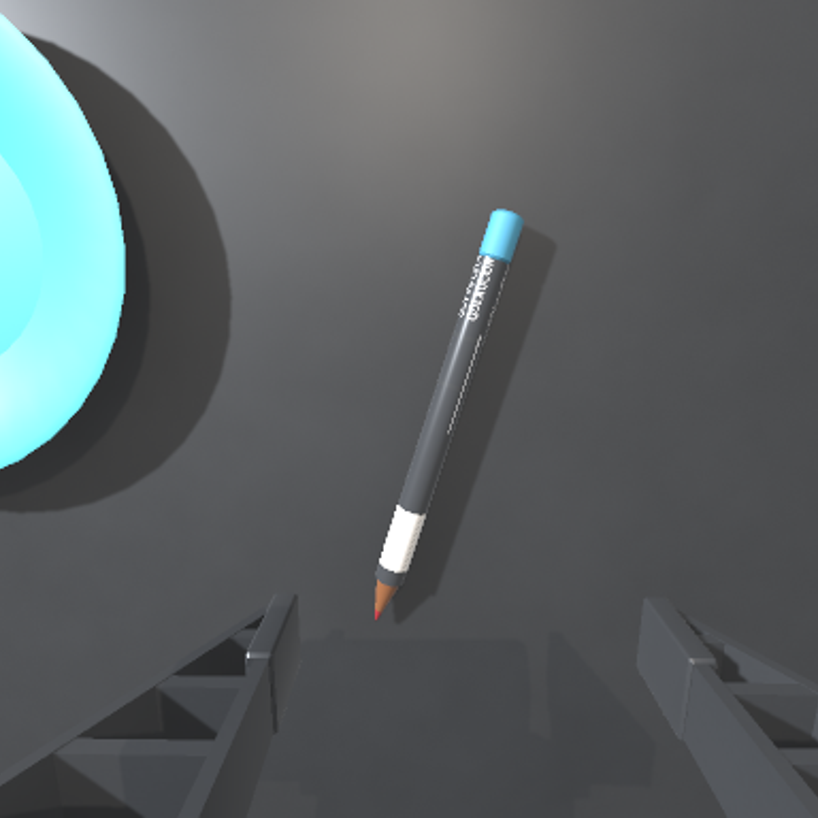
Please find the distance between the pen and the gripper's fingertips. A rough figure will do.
8 centimeters
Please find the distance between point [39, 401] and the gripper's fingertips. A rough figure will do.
15 centimeters
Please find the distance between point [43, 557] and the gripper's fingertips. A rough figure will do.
17 centimeters
